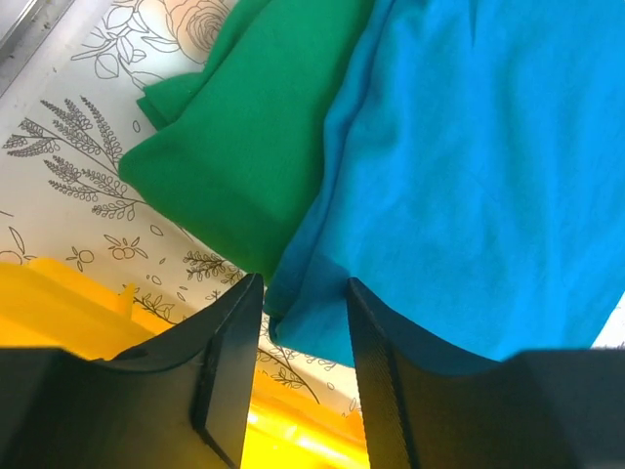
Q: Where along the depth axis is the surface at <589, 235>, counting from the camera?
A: About 205 millimetres from the camera.
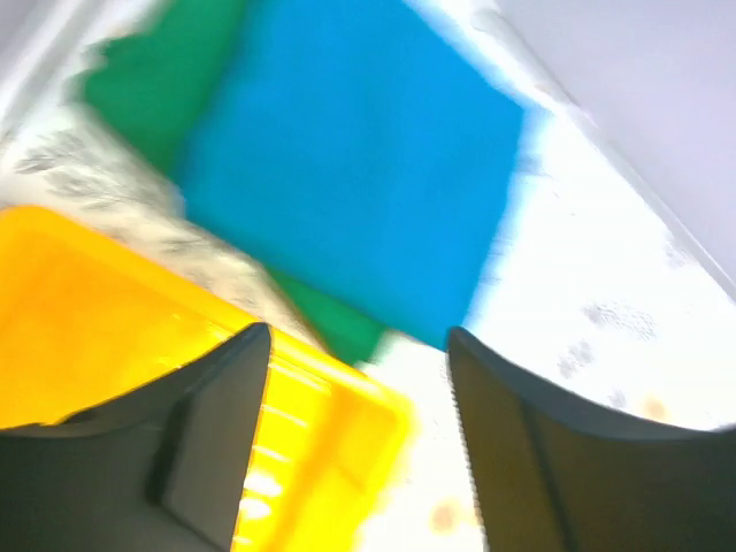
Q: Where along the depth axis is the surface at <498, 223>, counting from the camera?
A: About 335 millimetres from the camera.
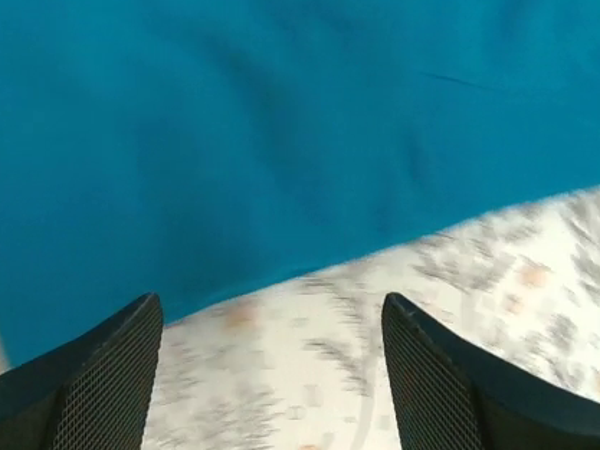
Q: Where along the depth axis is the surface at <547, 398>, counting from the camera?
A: About 81 millimetres from the camera.
